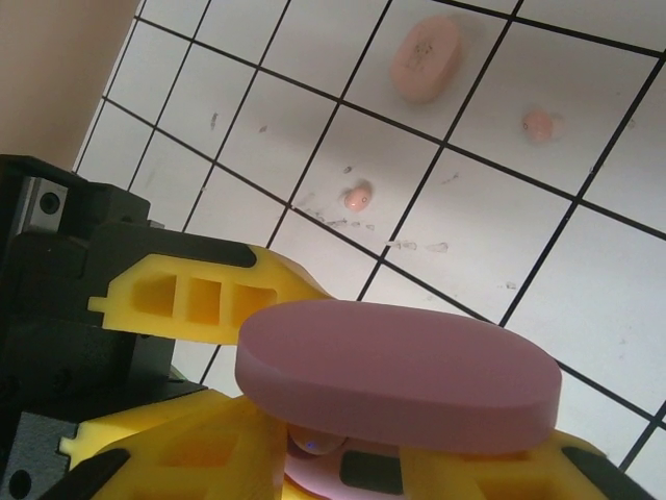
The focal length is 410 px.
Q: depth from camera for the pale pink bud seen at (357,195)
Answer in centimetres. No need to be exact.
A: 33 cm
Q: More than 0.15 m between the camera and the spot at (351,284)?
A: Yep
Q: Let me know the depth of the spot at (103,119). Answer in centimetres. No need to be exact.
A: 49 cm
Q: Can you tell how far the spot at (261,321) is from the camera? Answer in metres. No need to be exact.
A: 0.08 m
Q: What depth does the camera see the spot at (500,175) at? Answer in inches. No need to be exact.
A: 11 in
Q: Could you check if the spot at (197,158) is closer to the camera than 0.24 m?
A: Nope
